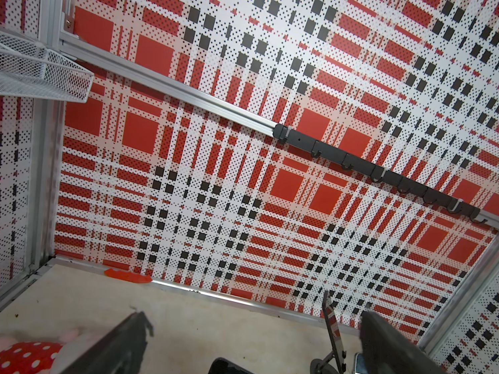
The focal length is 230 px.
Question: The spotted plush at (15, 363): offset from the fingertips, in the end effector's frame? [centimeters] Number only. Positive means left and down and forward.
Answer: [32, 23, 12]

